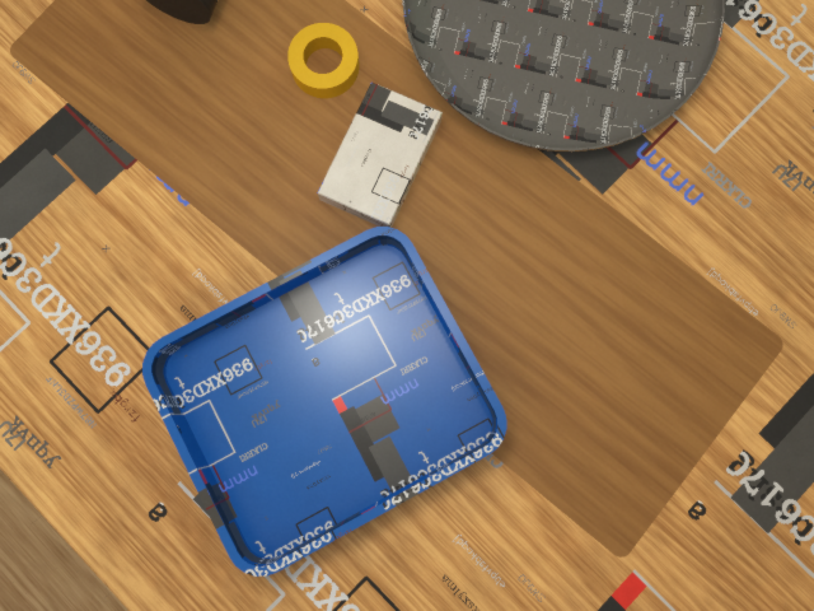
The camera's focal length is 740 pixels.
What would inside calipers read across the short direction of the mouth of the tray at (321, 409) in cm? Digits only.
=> 18
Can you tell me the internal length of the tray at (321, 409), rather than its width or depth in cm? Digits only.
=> 21
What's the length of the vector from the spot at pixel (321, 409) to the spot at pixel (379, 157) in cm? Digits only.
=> 20
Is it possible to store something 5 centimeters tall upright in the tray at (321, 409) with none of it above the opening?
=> no
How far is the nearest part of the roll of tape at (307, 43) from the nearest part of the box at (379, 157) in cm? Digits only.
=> 2
